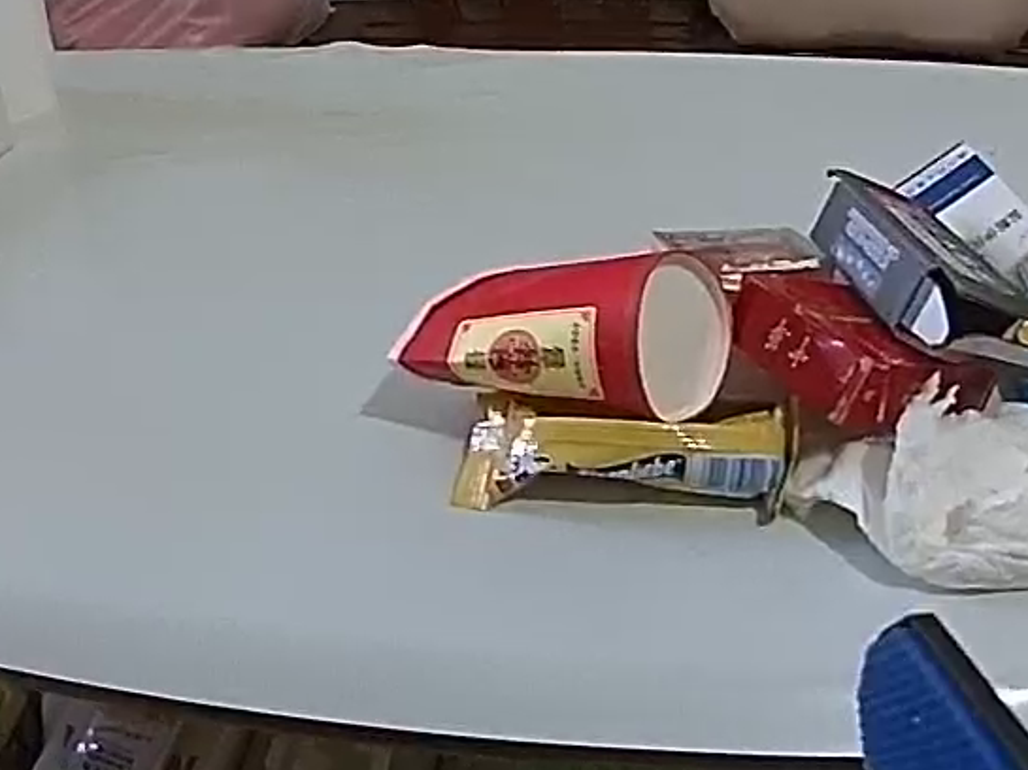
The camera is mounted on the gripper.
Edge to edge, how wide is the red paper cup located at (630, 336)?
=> Something like 4.3 cm.
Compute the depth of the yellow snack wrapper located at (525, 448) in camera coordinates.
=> It's 34.7 cm away.
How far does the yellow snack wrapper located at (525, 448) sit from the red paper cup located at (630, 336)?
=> I get 4.8 cm.
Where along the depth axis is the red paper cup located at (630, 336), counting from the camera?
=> Its depth is about 32.8 cm.
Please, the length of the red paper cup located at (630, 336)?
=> I'd put the red paper cup located at (630, 336) at 9.5 cm.
